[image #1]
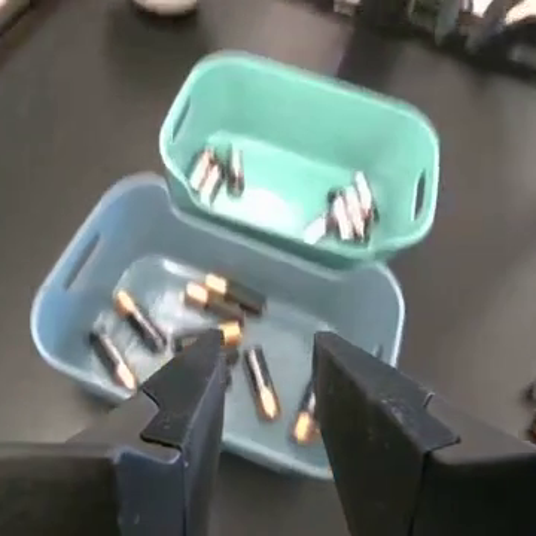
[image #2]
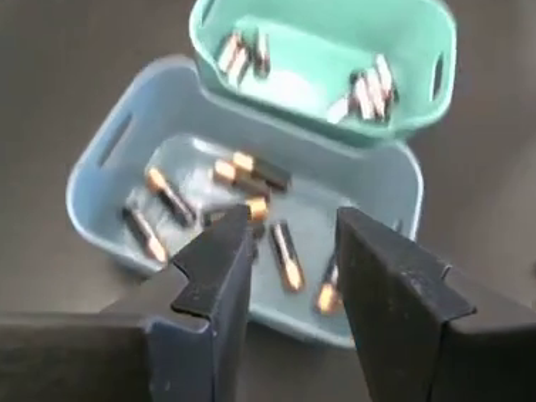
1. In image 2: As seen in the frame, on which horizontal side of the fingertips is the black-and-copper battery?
left
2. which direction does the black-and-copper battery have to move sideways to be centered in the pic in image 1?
right
